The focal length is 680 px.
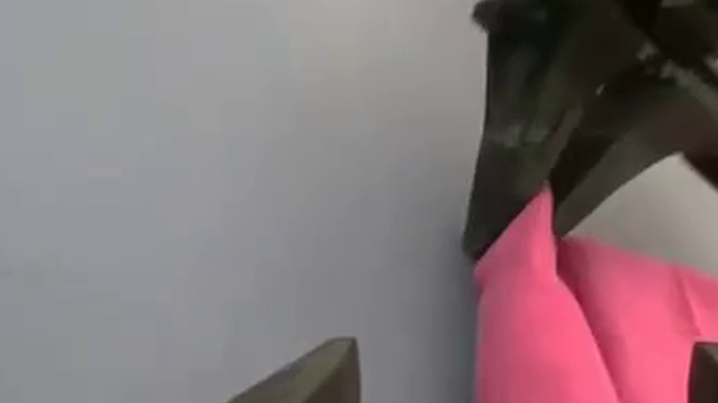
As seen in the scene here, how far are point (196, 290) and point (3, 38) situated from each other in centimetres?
10.6

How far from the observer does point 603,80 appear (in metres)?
0.19

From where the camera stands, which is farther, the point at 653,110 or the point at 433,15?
the point at 433,15

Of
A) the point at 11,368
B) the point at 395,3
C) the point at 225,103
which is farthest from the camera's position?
the point at 395,3

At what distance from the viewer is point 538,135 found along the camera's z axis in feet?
0.62

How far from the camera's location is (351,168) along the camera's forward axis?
0.759 ft

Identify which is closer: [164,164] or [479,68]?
[164,164]

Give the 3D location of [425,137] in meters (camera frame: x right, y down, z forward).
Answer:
(0.026, -0.024, 0.258)

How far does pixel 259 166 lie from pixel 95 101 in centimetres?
5.0

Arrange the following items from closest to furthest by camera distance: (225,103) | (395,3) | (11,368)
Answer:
(11,368)
(225,103)
(395,3)

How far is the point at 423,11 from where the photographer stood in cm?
33.3

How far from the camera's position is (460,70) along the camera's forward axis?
30.6 cm

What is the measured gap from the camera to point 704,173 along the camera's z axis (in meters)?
0.24

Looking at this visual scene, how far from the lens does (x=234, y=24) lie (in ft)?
0.89

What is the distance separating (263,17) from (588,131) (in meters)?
0.14

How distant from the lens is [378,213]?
0.721 ft

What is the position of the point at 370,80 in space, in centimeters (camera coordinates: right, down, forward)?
(0.6, -4.7, 27.4)

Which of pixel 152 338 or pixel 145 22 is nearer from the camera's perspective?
pixel 152 338

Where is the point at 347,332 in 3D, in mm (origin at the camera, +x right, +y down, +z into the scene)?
(-3, 35, 182)

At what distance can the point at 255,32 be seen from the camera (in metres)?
0.27

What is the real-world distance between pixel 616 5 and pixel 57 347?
0.17 metres

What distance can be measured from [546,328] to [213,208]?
0.10m

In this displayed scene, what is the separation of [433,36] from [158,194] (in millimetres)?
168
